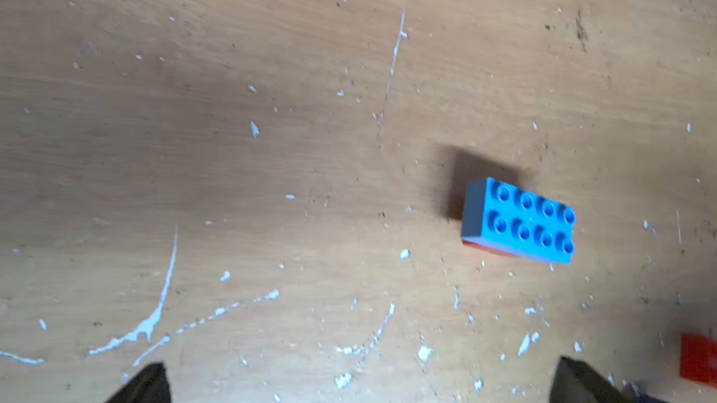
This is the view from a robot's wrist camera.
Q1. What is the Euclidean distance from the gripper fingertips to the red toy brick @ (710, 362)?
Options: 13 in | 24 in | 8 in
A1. 13 in

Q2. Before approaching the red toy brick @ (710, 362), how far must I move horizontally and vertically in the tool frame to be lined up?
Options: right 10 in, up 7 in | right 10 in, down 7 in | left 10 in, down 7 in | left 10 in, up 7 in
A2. right 10 in, down 7 in

